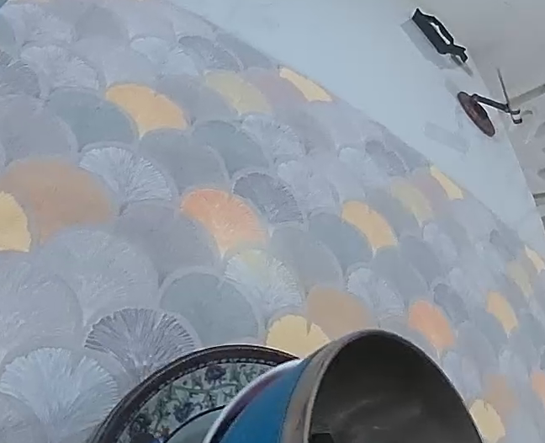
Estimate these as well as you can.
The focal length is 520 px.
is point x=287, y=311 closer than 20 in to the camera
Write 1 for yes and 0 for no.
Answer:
1
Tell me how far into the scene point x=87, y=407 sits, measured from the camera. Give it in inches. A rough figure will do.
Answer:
8
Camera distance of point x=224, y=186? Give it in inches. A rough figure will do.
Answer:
13
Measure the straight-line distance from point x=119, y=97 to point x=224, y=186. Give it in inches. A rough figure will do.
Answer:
4
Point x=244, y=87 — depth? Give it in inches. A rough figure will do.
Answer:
16
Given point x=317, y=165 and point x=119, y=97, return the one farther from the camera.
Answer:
point x=317, y=165
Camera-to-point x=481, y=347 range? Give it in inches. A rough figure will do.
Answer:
17
